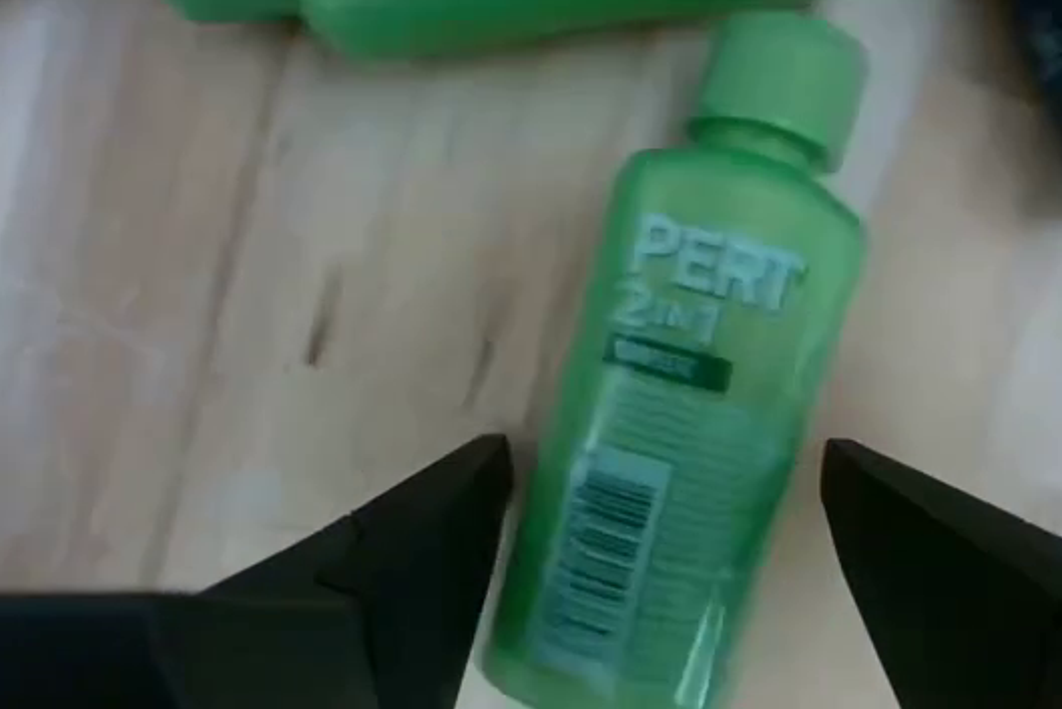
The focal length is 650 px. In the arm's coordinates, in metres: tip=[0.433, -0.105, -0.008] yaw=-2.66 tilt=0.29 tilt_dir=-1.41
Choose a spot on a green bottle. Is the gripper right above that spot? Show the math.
Green bottle: pixel (685, 390)
Going straight down, the gripper lands at: (667, 463)
Offset right in the picture ≈ -0.002 m
Offset up in the picture ≈ 0.016 m
Picture right, in the arm's axes = (cos(yaw), sin(yaw)) = (cos(-2.66), sin(-2.66)) = (-0.886, -0.463)
Picture up, in the arm's axes = (-sin(yaw), cos(yaw)) = (0.463, -0.886)
Move = offset right × picture right + offset up × picture up = -0.002 × (-0.886, -0.463) + 0.016 × (0.463, -0.886) = (0.009, -0.013) m
Goal = tip + move = (0.433, -0.105) + (0.009, -0.013) = (0.442, -0.118) m
Distance to move = √(0.009² + (-0.013)²) = 0.016 m
Lined up (within 0.02 m)? 0.016 < 0.02, so yes
